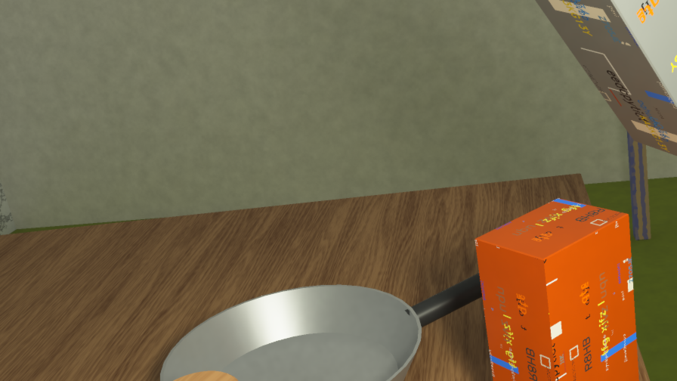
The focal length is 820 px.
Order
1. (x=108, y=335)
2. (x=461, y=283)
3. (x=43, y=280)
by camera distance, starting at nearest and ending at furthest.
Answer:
(x=461, y=283), (x=108, y=335), (x=43, y=280)

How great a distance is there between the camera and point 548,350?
1.866 feet

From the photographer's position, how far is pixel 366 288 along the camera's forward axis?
832 millimetres

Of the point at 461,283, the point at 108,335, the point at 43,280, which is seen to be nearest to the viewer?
the point at 461,283

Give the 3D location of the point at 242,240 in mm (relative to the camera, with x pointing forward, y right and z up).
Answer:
(1146, -133, -69)

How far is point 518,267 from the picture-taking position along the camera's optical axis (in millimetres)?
566

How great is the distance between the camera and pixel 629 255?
59.8 centimetres

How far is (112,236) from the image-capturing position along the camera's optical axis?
1253 mm

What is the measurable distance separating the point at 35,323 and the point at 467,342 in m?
0.536

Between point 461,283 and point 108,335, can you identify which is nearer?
point 461,283

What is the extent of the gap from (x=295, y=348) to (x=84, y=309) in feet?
1.091

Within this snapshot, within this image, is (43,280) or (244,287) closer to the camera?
(244,287)

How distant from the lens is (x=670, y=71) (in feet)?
1.443

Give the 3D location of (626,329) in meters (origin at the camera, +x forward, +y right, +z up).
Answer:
(0.612, 0.215, -0.103)

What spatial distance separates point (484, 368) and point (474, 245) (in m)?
0.274

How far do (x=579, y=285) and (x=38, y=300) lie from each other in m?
0.752

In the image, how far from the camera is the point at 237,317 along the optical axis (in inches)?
33.12

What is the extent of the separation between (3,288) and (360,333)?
1.872 feet

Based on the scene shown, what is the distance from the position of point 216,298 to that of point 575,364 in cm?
50.4

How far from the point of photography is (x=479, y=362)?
750 mm

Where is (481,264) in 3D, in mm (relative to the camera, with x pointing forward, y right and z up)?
(597, 104, -54)

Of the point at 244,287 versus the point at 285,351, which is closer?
the point at 285,351

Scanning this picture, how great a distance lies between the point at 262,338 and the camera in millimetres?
844
